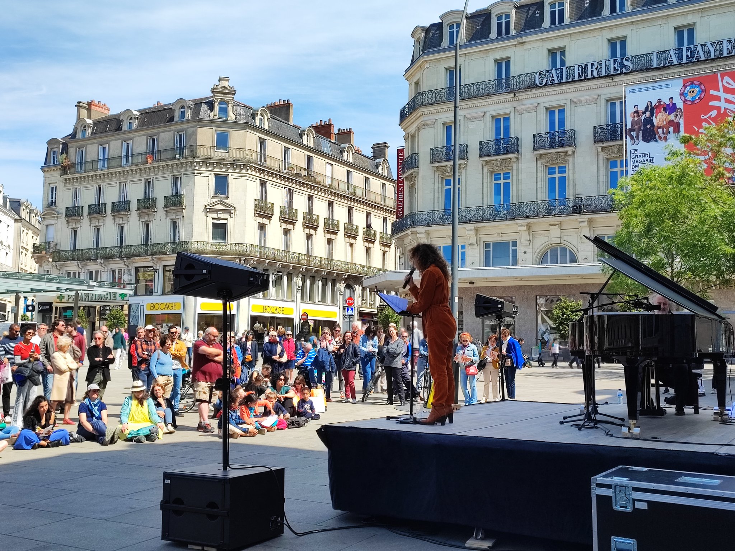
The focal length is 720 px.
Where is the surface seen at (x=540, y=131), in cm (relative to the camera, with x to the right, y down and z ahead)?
(923, -770, 3853)

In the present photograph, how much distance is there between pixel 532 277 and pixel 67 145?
41010mm

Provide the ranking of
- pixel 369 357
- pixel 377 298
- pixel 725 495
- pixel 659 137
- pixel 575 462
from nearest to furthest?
pixel 725 495, pixel 575 462, pixel 369 357, pixel 659 137, pixel 377 298

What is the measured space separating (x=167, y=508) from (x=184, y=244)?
155 feet

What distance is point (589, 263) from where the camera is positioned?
36250 millimetres

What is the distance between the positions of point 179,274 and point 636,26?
119 ft

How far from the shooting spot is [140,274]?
54.0m

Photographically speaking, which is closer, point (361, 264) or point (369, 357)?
point (369, 357)

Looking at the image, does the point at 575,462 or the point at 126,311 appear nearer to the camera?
the point at 575,462

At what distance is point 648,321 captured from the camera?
628 cm

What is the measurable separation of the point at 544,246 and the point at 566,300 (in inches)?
123

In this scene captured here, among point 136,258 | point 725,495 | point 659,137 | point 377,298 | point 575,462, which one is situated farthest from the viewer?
point 377,298

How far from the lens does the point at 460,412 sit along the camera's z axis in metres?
8.67

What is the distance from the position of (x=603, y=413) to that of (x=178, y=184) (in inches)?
1904

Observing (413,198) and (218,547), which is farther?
(413,198)

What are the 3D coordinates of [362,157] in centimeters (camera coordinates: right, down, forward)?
(-47, -1065, 6494)

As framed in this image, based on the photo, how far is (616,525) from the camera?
4449 mm

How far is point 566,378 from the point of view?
25922 mm

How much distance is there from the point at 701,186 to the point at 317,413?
18744mm

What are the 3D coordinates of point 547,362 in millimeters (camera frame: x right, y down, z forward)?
(9446, 4540, 37781)

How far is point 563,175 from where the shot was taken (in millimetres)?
37938

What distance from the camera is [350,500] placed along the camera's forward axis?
260 inches

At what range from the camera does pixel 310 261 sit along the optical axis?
5650 centimetres
